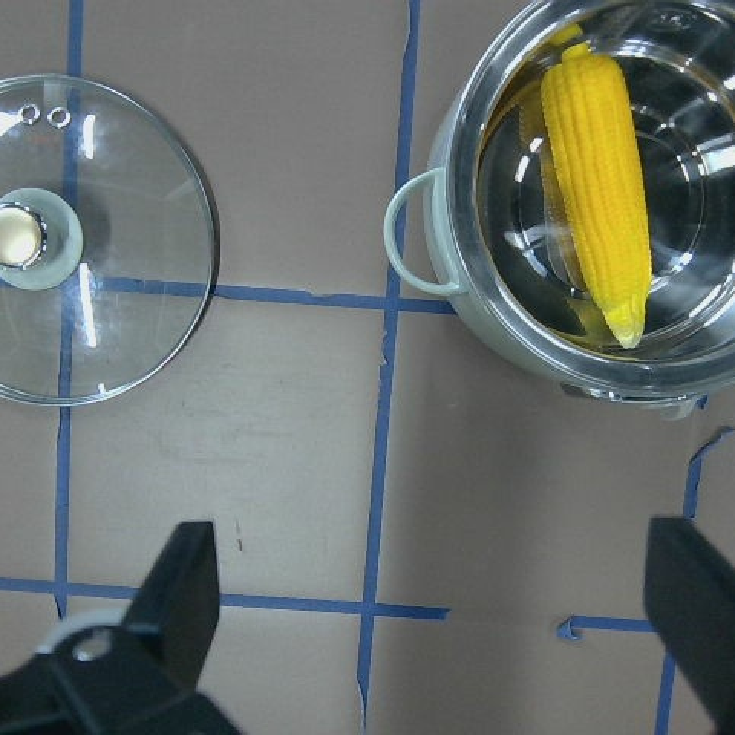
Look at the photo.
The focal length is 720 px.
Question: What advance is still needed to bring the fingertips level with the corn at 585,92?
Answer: The corn at 585,92 is 30.6 cm ahead.

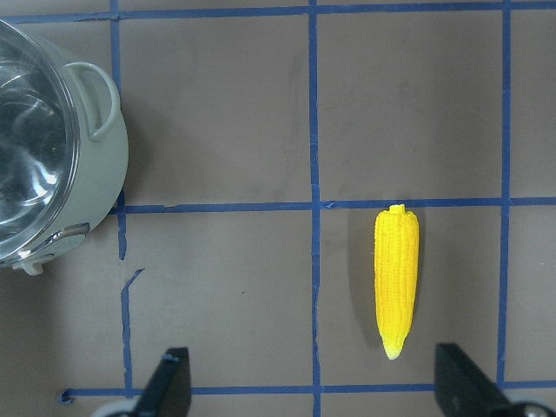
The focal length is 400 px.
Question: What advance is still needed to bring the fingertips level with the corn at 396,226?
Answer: The corn at 396,226 is 30.3 cm ahead.

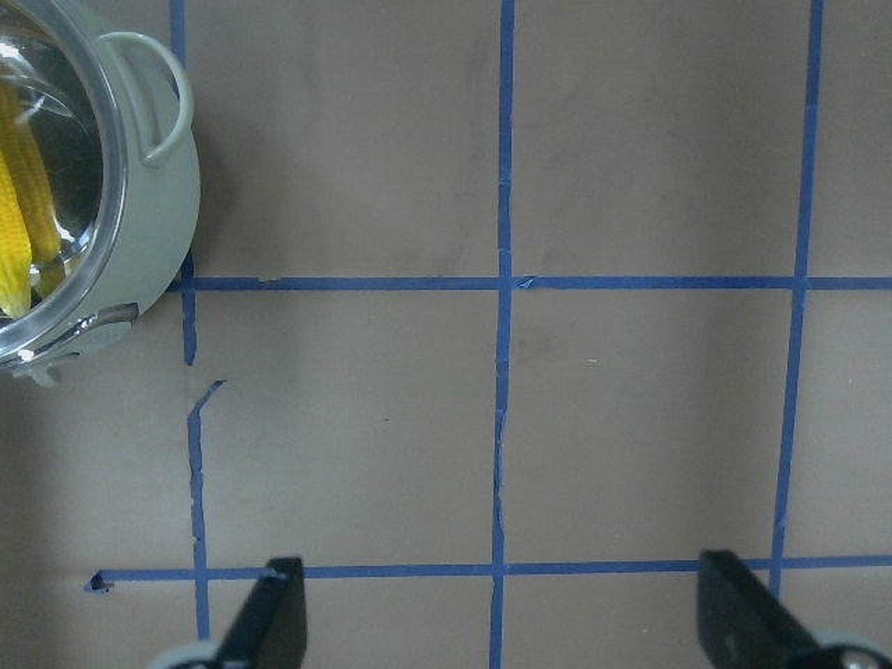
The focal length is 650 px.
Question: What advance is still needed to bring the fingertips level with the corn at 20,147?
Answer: The corn at 20,147 is 27.8 cm ahead.

